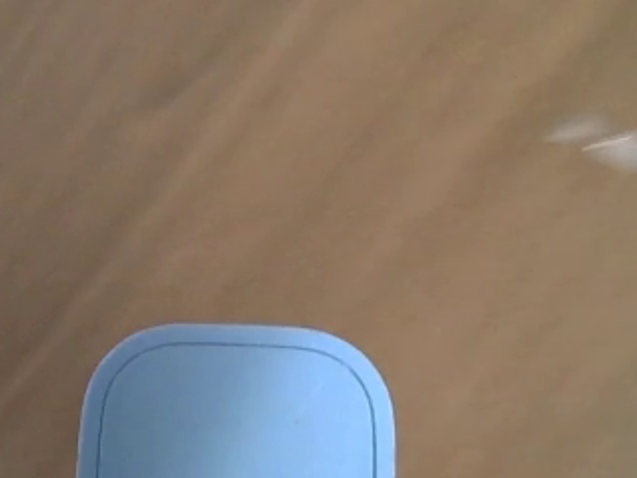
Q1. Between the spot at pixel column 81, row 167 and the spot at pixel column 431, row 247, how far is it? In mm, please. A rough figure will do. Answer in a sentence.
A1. That's roughly 84 millimeters.

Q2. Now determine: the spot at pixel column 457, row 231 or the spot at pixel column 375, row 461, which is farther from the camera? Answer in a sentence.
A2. The more distant is the spot at pixel column 457, row 231.

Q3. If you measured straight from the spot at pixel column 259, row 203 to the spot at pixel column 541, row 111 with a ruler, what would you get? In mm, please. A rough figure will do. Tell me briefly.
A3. roughly 61 millimeters

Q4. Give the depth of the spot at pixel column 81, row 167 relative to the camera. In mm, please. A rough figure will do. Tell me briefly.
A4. Maybe 185 millimeters.

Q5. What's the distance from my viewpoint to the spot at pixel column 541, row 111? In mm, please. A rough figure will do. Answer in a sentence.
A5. It's roughly 167 millimeters from the lens.

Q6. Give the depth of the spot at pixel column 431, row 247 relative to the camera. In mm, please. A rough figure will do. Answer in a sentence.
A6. The camera is 167 millimeters from the spot at pixel column 431, row 247.

